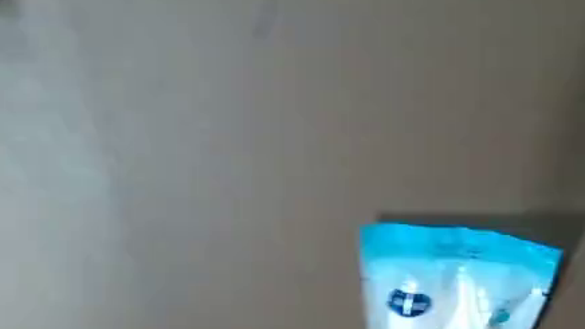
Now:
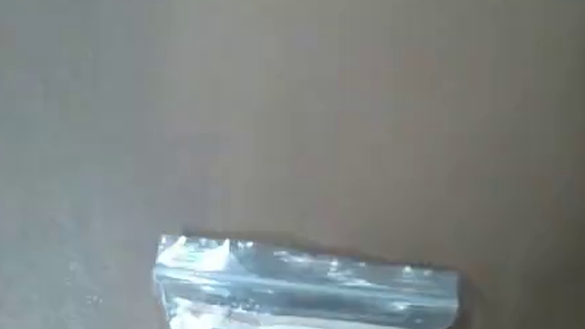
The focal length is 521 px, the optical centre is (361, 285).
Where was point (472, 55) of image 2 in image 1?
out of view
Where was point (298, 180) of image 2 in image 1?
out of view
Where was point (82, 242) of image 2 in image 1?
out of view
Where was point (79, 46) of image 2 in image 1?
out of view
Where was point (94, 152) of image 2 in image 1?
out of view
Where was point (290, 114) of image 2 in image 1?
out of view
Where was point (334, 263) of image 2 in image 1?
out of view
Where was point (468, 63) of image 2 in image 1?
out of view
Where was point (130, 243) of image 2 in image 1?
out of view
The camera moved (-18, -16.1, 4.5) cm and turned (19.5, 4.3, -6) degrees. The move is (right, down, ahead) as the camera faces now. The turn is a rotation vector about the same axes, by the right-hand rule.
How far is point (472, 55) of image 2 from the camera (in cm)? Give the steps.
Same point in image 1: out of view, so can't triangulate
Depth ≈ 14.9 cm
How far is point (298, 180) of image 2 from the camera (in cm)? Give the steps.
Same point in image 1: out of view, so can't triangulate
Depth ≈ 15.9 cm
